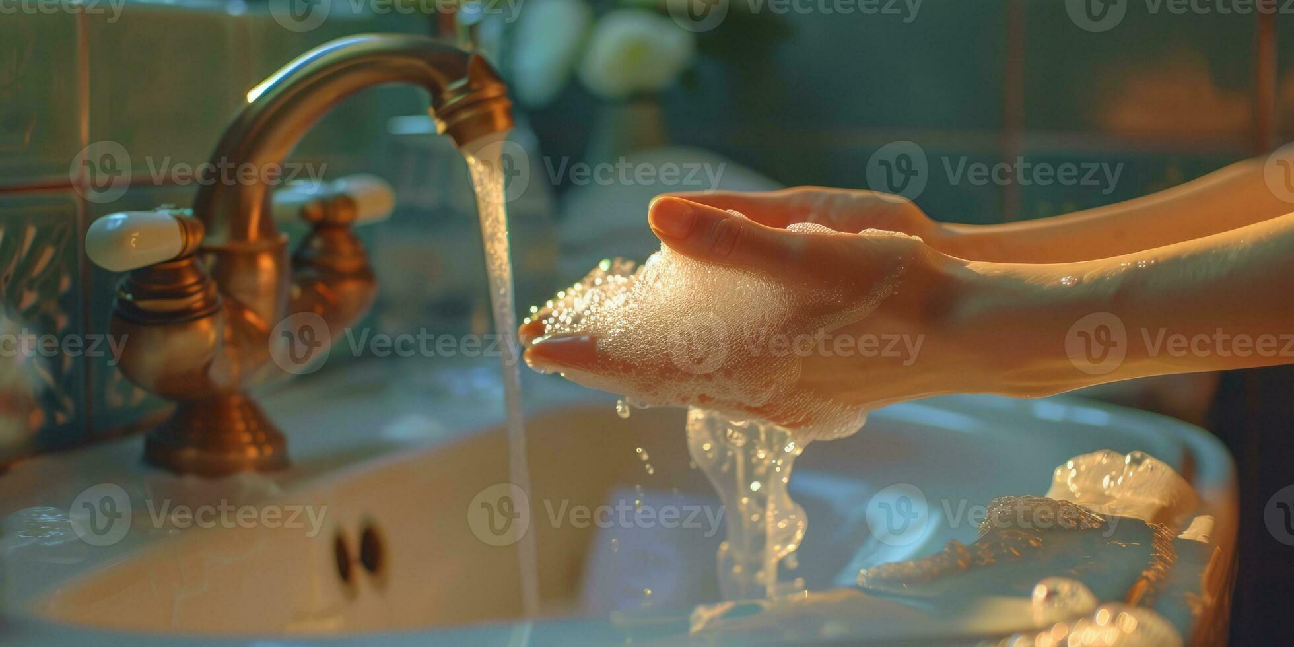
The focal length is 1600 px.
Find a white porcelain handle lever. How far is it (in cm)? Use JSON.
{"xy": [348, 187], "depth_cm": 74.3}
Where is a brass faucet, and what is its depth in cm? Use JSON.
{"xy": [246, 259], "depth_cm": 66.2}
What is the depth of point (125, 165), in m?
0.72
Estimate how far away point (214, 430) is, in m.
0.68
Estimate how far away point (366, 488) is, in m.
0.71
